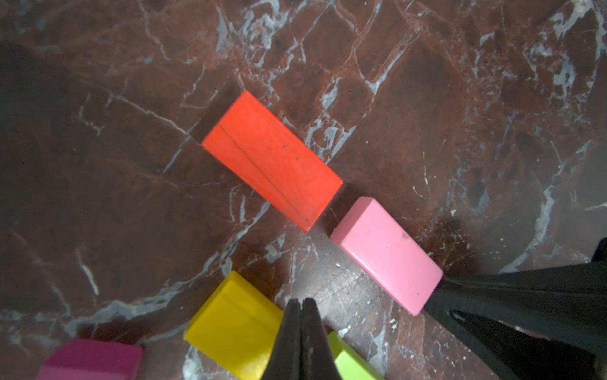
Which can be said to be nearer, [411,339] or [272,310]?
[272,310]

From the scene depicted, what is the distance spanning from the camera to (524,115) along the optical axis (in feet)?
0.50

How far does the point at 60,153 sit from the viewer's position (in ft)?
0.29

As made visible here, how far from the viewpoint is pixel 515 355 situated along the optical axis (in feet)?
0.35

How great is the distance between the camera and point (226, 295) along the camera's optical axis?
93 millimetres

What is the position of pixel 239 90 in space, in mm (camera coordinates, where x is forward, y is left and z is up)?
(105, 31, 46)

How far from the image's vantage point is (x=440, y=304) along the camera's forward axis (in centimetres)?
11.8

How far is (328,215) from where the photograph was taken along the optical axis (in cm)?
11.8

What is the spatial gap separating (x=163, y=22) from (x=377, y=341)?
192mm

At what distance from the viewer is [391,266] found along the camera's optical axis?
0.11m

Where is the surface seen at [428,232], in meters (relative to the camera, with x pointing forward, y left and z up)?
(0.134, -0.080, -0.026)

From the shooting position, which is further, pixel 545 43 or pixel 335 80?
pixel 545 43

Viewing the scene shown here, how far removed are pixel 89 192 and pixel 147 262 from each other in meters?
0.04

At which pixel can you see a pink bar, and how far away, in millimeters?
[387, 255], 110 millimeters

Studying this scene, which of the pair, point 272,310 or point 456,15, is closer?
point 272,310

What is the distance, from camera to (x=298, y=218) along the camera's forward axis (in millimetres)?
99

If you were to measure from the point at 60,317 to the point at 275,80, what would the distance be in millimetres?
138

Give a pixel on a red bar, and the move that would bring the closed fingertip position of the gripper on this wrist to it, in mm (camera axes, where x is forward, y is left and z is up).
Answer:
[272, 159], offset (0, 13, 63)

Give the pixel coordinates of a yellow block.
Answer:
[234,324]
